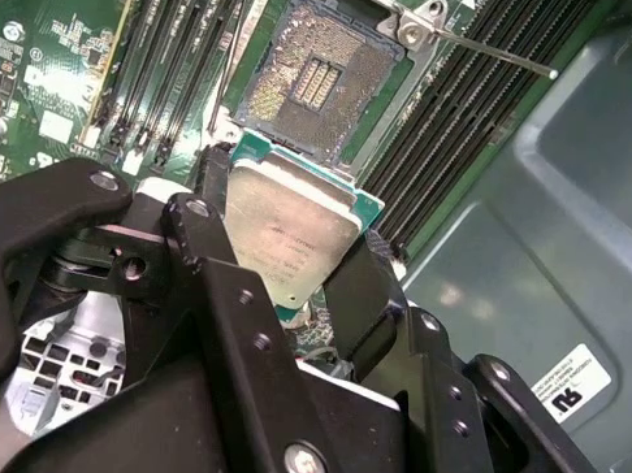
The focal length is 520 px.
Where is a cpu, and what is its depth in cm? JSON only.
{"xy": [288, 229], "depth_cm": 14.9}
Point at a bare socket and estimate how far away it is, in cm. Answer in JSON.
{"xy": [316, 70], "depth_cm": 21.4}
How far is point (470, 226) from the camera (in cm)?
23.7
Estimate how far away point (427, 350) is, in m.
0.111
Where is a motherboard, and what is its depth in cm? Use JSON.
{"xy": [70, 52], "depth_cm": 21.3}
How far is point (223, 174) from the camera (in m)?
0.134
